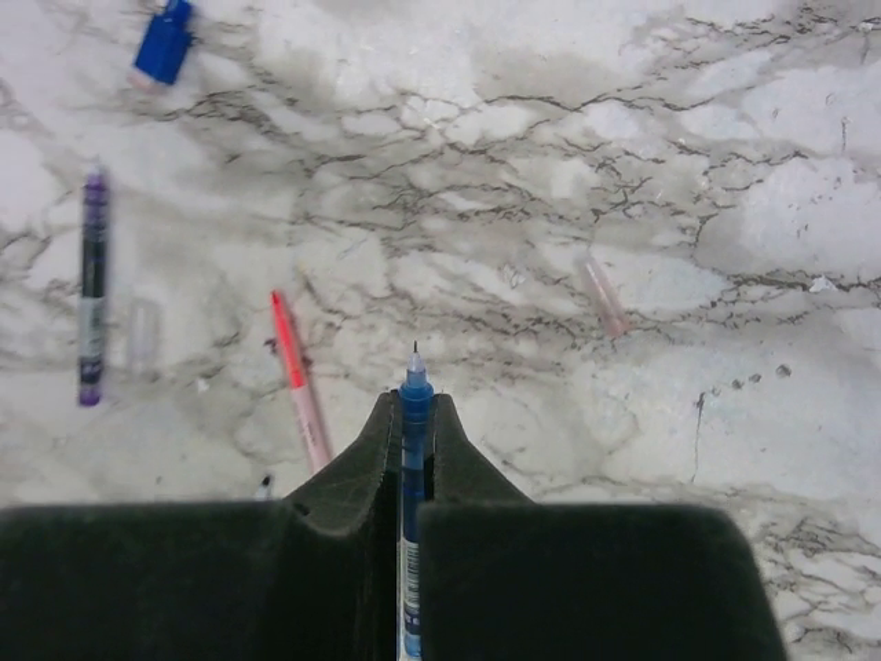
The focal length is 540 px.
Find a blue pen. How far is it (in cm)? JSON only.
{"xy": [415, 393], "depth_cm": 13.7}
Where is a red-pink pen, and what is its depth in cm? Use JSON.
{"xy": [298, 379], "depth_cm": 24.9}
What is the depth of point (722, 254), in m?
0.216
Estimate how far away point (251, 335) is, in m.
0.255
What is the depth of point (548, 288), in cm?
23.0
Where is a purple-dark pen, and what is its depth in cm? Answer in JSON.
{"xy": [97, 192], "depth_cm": 24.1}
